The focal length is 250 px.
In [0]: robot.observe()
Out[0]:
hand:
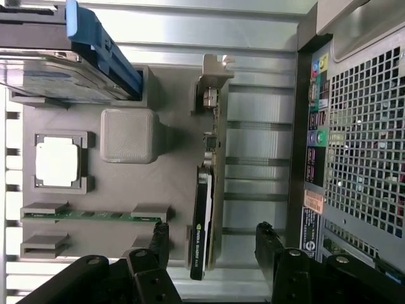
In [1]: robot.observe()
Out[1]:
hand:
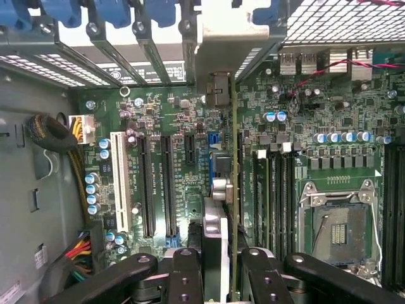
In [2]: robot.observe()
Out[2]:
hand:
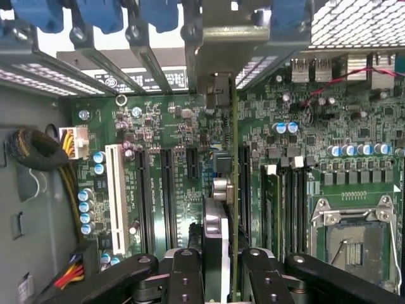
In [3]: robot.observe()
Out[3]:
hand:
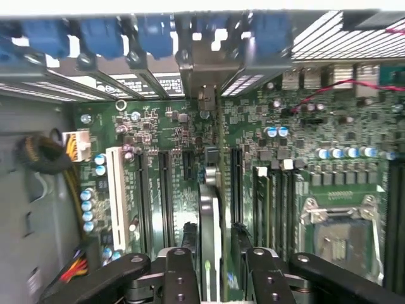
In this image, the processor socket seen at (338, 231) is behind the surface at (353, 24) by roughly 147 mm.
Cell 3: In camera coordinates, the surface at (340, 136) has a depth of 219 mm.
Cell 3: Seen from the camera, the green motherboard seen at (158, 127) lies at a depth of 212 mm.
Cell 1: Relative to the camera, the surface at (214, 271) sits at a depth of 111 mm.
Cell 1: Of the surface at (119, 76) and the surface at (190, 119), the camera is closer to the surface at (119, 76).
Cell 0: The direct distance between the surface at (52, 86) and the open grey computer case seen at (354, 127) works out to 229 mm.
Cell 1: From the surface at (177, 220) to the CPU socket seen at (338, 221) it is 150 mm.
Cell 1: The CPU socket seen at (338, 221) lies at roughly 231 mm from the camera.
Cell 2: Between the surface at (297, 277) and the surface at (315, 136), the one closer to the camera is the surface at (297, 277).
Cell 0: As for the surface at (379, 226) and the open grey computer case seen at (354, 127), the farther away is the open grey computer case seen at (354, 127).
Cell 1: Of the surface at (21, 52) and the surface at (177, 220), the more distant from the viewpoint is the surface at (177, 220).
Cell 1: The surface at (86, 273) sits 197 mm from the camera.
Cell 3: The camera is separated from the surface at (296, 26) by 91 mm.
